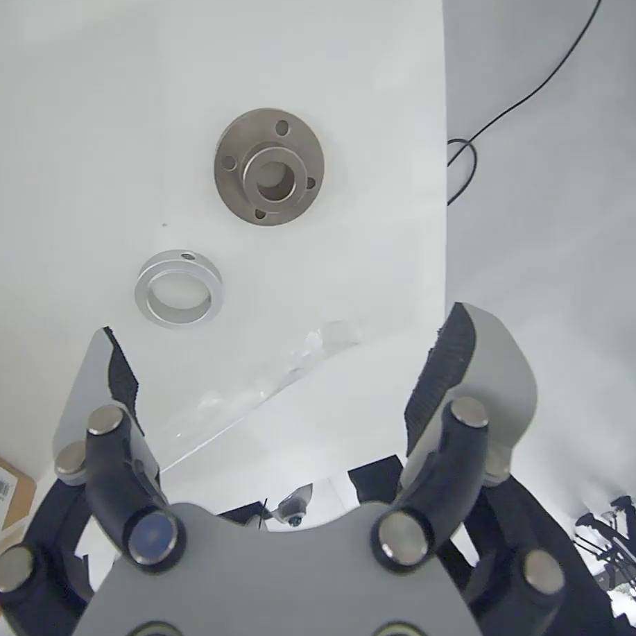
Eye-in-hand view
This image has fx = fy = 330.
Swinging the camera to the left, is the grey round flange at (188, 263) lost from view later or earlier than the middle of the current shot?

Later.

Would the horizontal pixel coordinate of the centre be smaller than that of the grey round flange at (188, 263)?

No.

